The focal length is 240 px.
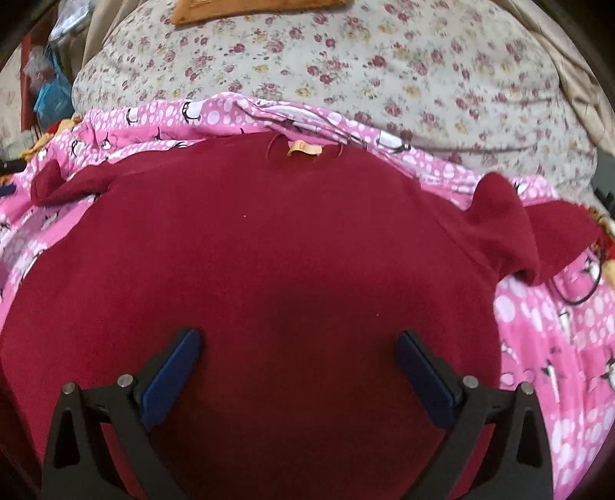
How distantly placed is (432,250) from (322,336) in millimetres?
107

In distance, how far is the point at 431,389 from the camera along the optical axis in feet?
0.226

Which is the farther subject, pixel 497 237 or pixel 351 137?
pixel 351 137

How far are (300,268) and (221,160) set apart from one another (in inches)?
7.35

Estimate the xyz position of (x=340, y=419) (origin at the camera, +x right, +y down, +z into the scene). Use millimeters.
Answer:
(19, 67, 84)

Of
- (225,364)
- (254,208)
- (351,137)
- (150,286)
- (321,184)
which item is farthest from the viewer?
(351,137)

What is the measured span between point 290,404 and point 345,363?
0.031m

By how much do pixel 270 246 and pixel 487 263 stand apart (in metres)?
0.162

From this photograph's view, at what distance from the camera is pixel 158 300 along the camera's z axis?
0.113 metres

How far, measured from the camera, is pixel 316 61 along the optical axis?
0.285 meters

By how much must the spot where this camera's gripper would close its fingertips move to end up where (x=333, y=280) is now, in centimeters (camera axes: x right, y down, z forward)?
(1.9, -2.7, 0.2)

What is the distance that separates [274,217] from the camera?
0.167 m

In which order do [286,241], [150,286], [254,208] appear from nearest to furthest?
[150,286] → [286,241] → [254,208]

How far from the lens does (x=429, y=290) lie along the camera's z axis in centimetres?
12.8

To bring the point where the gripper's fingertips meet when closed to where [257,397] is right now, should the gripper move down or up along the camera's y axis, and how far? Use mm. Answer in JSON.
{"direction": "down", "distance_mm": 22}

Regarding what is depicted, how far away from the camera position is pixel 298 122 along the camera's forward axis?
0.923 feet

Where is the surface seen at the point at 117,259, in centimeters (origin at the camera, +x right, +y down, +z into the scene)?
(-12.5, -0.2, 12.9)

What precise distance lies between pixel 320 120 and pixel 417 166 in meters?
0.149

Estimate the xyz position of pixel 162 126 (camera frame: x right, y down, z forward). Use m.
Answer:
(-0.242, -0.244, 0.321)

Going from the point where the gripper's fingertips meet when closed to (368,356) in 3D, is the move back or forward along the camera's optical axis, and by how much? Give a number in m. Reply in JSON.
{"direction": "back", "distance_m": 0.027}

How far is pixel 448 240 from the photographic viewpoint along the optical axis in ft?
0.530

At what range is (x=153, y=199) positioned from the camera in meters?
0.177

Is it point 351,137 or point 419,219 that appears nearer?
point 419,219

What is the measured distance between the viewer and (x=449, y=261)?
0.144m

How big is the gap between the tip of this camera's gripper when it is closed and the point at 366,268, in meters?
0.053

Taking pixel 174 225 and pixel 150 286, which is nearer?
pixel 150 286

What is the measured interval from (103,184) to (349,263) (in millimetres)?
280
